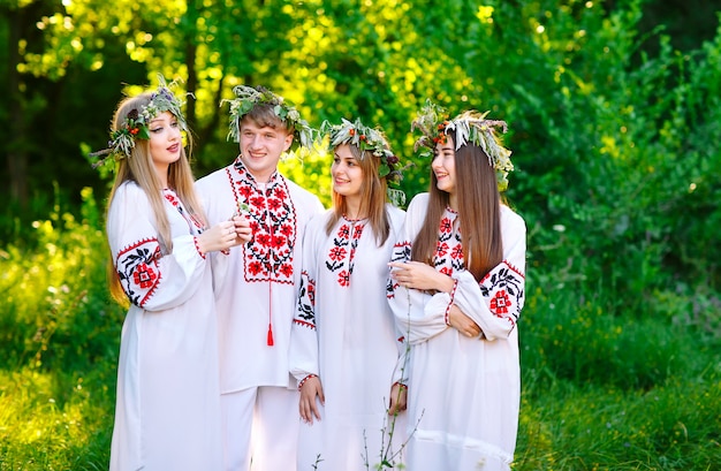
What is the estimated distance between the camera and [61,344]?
713cm

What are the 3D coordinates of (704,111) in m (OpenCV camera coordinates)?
(3.14, -1.14, 8.59)

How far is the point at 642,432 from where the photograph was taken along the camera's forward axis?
17.3 feet

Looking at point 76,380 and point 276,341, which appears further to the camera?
point 76,380

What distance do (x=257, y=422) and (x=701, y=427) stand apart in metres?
2.56

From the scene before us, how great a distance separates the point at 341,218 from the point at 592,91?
4199 mm

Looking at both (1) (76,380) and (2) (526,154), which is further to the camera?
(2) (526,154)

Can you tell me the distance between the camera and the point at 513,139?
827 cm

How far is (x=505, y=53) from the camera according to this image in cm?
827

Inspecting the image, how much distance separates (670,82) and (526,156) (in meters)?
4.23

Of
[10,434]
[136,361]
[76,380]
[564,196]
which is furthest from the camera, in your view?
[564,196]

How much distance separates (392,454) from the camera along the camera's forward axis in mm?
4215

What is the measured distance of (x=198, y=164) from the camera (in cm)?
1413

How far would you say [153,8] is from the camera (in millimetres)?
10141

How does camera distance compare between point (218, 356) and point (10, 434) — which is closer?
point (218, 356)

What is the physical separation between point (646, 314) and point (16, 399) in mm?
4731

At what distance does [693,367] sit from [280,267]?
3.31 metres

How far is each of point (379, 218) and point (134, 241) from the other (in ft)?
3.75

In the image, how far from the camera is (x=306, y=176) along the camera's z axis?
7023mm

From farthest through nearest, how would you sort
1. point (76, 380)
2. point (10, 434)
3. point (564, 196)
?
point (564, 196) > point (76, 380) > point (10, 434)

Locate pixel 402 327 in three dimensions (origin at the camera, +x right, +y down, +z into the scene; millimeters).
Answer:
(187, 409, 4168)

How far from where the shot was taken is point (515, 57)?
7.91m

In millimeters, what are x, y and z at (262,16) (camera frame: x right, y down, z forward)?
(-1033, -2295, 9852)
